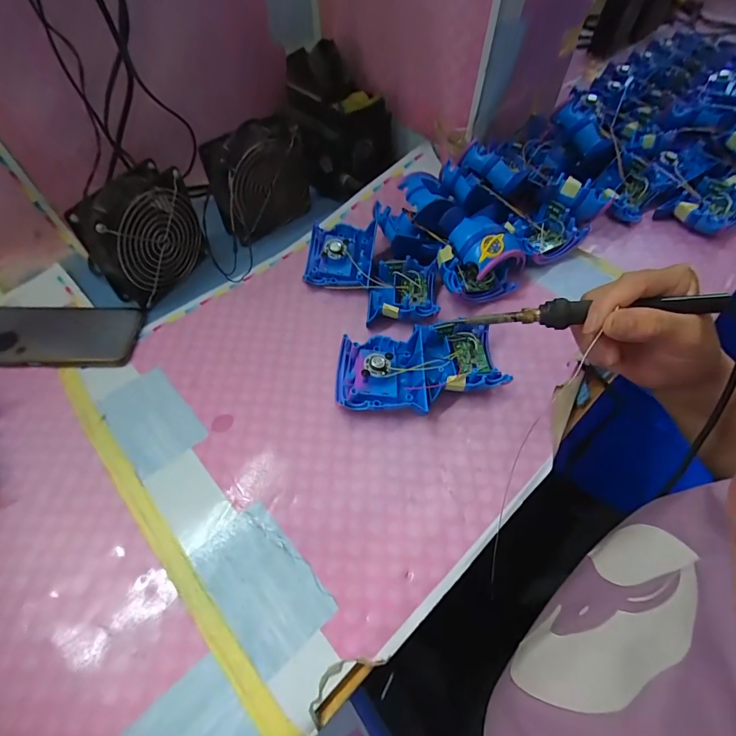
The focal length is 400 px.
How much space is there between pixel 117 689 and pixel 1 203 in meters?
0.525

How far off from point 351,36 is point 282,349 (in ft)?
1.514

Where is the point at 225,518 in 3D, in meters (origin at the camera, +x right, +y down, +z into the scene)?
(-0.119, 0.126, 0.336)

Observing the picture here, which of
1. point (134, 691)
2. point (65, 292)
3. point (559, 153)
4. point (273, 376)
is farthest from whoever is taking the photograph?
point (559, 153)

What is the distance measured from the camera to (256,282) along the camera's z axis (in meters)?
0.500

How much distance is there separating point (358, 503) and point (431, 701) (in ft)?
0.720

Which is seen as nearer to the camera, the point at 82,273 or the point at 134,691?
the point at 134,691

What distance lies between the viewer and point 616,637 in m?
0.247

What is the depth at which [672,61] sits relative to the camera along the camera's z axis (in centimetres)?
75.1

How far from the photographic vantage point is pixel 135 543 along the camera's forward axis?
325 millimetres

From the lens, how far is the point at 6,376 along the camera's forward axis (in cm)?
41.0

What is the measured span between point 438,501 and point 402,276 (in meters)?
0.250

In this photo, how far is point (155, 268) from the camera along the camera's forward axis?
451 mm

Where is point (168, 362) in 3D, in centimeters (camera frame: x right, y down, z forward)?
(-21.2, -0.6, 42.8)

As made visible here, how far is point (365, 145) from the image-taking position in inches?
22.32

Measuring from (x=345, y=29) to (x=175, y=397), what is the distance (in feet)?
1.783

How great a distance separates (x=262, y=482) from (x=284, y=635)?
11.7cm

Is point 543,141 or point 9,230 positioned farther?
point 543,141

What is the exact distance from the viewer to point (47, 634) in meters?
0.290

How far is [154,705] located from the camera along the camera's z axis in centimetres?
27.0

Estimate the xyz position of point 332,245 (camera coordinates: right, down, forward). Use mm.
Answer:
(-42, -142, 466)

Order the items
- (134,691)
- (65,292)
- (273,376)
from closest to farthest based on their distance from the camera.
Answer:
(134,691) → (273,376) → (65,292)
